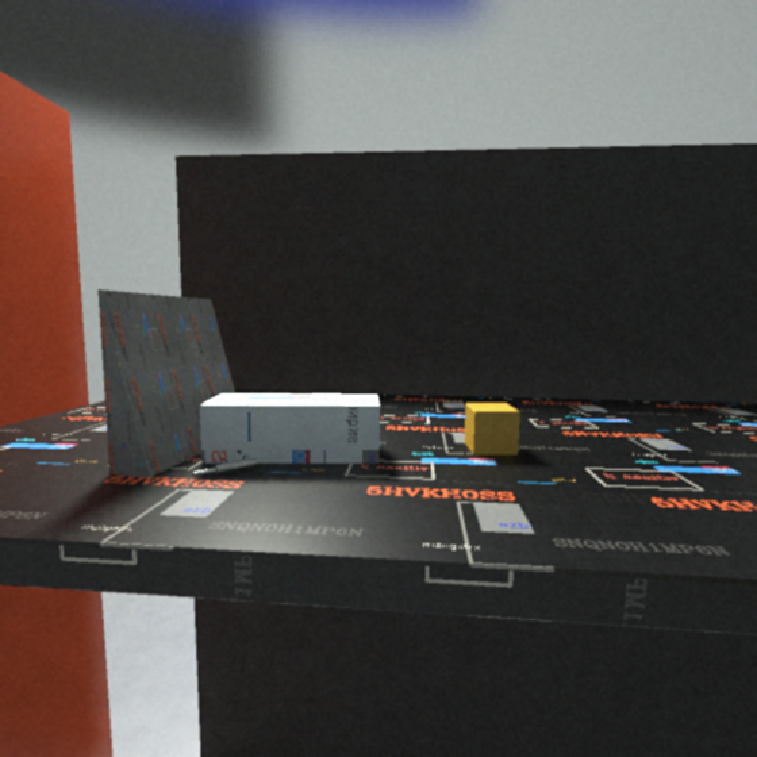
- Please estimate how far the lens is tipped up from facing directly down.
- about 83°
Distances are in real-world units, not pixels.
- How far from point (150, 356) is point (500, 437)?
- about 0.33 m
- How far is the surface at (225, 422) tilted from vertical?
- about 0°
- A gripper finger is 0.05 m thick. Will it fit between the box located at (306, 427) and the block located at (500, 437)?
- yes
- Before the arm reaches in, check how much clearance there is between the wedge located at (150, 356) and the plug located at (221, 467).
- about 0.04 m
